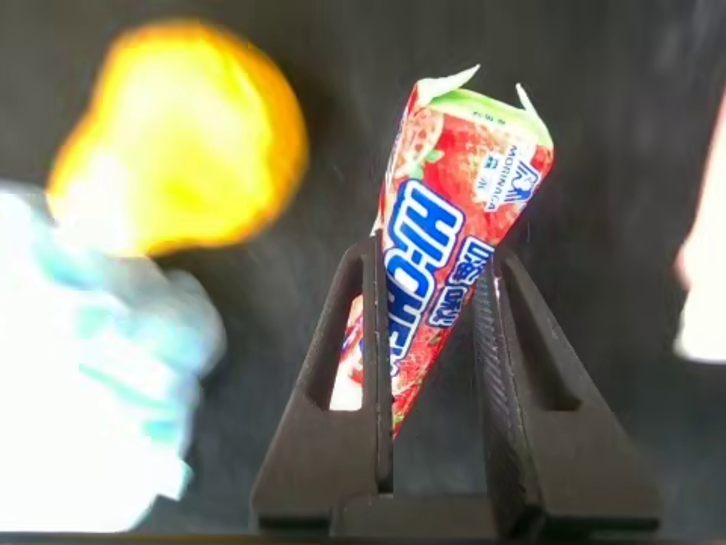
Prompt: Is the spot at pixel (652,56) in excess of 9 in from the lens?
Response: No

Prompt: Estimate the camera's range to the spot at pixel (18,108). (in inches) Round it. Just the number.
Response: 9

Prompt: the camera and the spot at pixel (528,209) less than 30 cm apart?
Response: Yes

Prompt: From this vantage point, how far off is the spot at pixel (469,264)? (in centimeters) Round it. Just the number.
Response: 10

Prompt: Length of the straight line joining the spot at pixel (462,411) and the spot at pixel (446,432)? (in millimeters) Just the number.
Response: 15

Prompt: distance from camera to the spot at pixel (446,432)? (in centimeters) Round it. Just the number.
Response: 23

